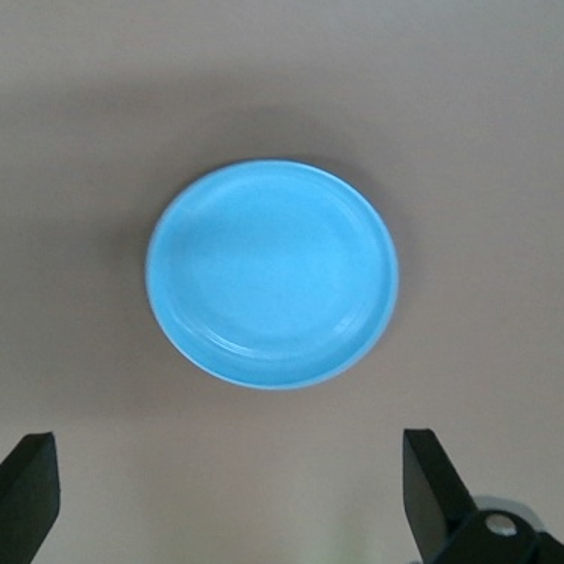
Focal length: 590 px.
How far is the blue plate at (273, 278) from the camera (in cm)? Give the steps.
Physical size ≈ 20.0 cm
Edges: (146, 275), (397, 275)
Apparent size = 397 - 146 = 251 px
Depth = focal length * physical size / apparent size = 590 * 20.0 / 251 = 47.0 cm
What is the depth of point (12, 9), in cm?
42.5
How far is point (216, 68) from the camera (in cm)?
43.7
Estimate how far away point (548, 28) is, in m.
0.42
